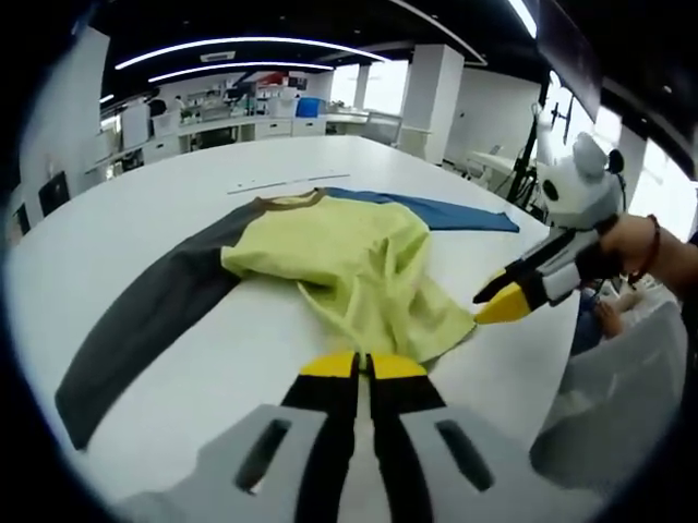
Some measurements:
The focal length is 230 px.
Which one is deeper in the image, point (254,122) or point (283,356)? Point (254,122).
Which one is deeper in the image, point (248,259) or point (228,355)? Point (248,259).
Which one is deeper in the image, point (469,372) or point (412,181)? Point (412,181).
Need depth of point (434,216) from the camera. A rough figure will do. ~415 mm.
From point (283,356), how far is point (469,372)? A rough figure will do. ~167 mm.
